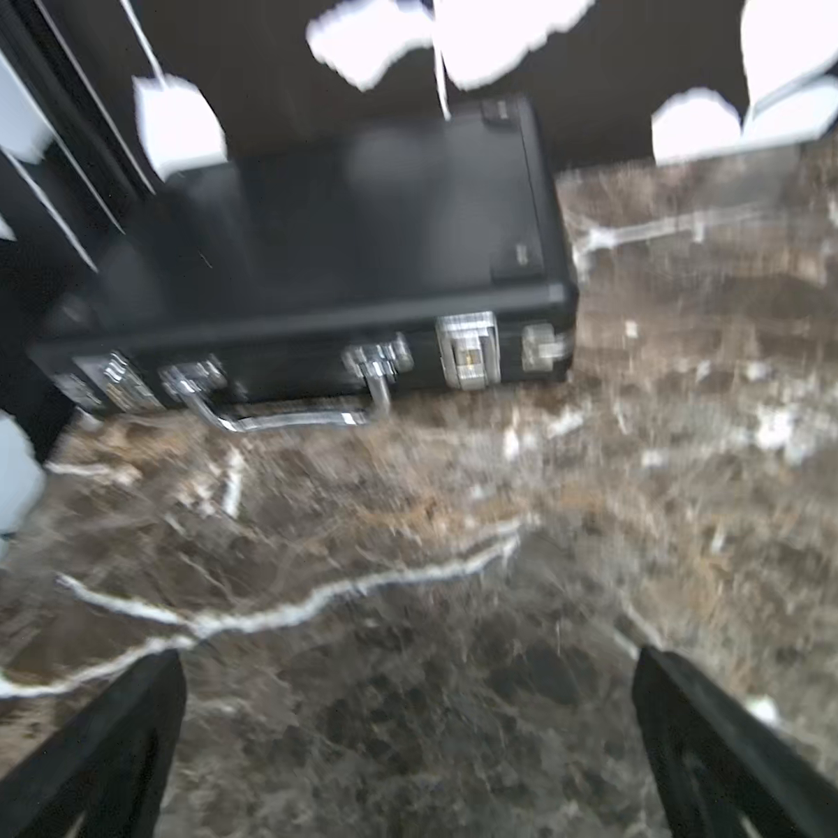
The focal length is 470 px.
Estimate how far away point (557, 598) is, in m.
0.185
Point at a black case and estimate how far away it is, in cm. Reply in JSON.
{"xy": [332, 239], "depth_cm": 26.4}
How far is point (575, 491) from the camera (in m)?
0.211
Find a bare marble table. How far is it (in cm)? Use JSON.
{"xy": [769, 508], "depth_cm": 19.0}
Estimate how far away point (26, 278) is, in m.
0.352
